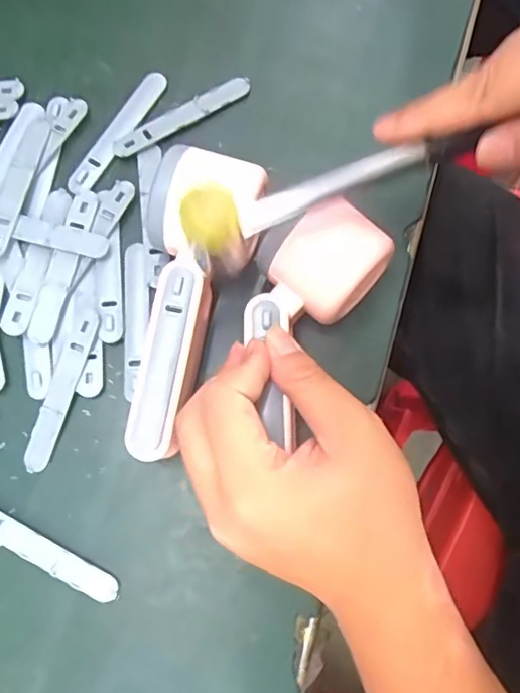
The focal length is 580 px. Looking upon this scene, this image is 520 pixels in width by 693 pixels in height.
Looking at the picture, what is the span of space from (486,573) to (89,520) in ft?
1.189

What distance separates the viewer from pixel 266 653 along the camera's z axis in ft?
0.992

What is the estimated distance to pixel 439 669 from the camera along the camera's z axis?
0.763 ft

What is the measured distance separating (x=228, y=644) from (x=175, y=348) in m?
0.158

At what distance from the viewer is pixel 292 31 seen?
0.382 meters

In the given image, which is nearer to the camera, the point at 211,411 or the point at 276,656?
the point at 211,411

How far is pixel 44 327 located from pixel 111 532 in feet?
0.399

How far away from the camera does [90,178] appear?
35.6 cm

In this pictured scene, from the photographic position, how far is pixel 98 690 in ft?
0.991

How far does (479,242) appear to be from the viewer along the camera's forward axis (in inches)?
18.38

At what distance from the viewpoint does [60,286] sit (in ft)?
1.097

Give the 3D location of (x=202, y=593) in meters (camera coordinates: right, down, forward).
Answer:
(-0.031, 0.132, 0.305)

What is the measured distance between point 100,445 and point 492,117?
0.257 meters

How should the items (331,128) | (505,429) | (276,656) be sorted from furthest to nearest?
(505,429), (331,128), (276,656)

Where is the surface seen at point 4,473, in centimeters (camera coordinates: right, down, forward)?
(-14.3, 7.1, 32.3)

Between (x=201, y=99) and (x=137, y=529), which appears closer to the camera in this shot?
(x=137, y=529)

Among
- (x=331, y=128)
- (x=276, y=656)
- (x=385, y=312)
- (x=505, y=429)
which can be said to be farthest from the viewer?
(x=505, y=429)

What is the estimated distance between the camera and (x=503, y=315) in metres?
0.429

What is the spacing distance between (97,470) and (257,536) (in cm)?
12.5

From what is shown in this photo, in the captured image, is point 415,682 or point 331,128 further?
point 331,128

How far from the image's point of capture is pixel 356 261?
0.302 meters

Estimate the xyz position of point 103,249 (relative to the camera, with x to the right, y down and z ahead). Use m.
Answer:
(-0.092, -0.057, 0.340)

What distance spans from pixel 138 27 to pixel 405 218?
0.698 feet
